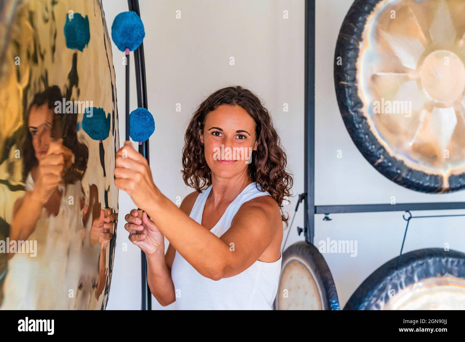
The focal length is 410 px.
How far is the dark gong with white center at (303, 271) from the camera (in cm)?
147.8
